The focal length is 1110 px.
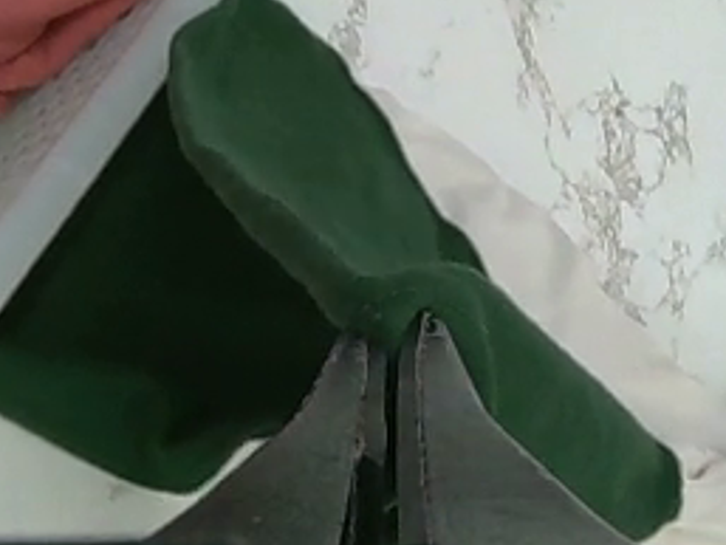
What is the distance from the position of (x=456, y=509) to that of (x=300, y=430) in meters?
0.024

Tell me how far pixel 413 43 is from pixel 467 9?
41 millimetres

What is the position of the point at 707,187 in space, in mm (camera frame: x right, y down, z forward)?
(186, -46, 587)

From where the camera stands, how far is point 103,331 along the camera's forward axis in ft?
1.249

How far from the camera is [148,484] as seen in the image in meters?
0.388

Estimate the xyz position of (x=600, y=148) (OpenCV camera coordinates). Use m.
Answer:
(0.121, -0.063, 0.556)

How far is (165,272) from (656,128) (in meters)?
0.307

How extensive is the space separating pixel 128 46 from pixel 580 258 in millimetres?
264

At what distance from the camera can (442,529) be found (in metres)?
0.085

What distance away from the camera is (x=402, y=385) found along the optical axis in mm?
124

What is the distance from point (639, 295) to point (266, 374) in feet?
0.769

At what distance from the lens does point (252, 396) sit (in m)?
0.381

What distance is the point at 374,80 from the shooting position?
0.498m

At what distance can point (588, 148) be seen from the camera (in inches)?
21.74

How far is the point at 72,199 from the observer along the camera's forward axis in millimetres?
305

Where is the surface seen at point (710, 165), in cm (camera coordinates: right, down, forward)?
(18.9, -5.9, 59.3)

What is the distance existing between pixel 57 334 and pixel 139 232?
1.71 inches

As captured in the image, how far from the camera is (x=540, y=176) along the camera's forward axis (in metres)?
0.531
